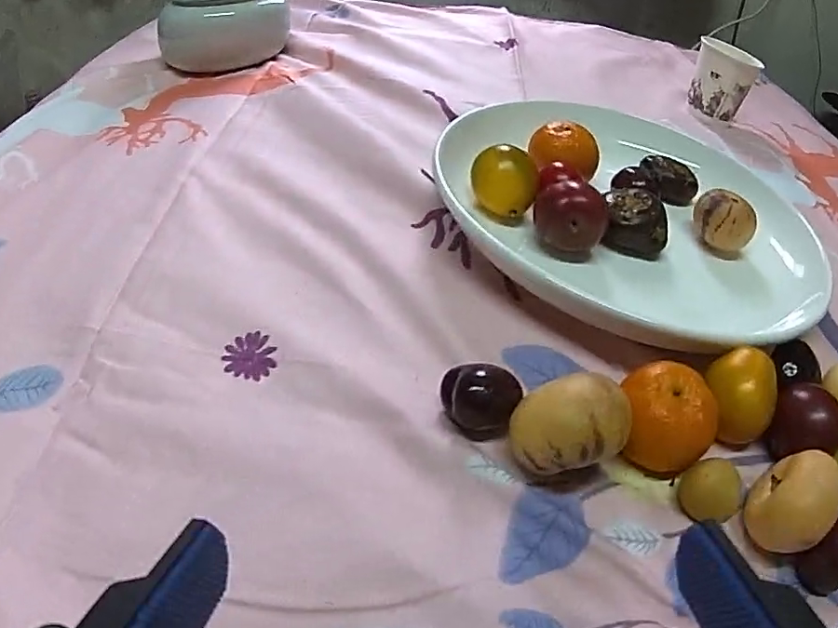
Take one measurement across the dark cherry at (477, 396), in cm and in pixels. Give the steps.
Real span ≈ 2.8 cm
Edge pixels: (461, 432), (492, 364)
Span in the image = √((492 - 461)² + (432 - 364)²) = 75 px
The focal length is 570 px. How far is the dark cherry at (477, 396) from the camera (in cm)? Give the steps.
Depth = focal length × real span / span in the image = 570 × 2.8 / 75 = 21.3 cm
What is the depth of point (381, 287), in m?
0.279
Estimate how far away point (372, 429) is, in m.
0.220
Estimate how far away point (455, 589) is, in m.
0.179
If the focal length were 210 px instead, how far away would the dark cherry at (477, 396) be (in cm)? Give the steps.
Depth = focal length × real span / span in the image = 210 × 2.8 / 75 = 7.8 cm
